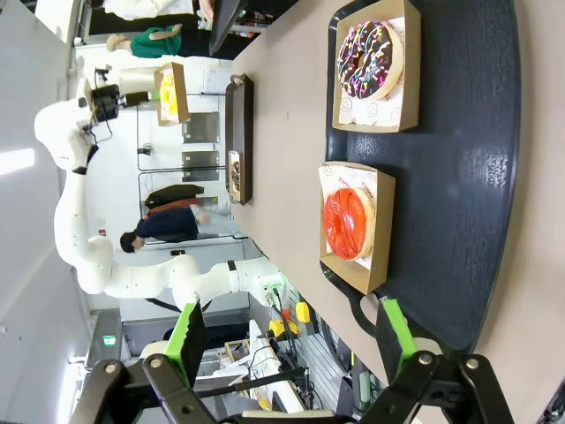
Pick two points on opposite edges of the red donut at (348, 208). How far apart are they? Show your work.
Real size: about 8.8 cm
Edges: (349, 188), (349, 260)
Size in pixels = 260 - 188 = 72 px
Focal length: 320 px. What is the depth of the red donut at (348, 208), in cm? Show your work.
Depth = focal length * real size / size in pixels = 320 * 8.8 / 72 = 39.1 cm
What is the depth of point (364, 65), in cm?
31.2
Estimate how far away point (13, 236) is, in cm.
201.8
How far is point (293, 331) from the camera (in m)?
1.054
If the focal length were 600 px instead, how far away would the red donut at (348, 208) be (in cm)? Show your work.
Depth = focal length * real size / size in pixels = 600 * 8.8 / 72 = 73.3 cm
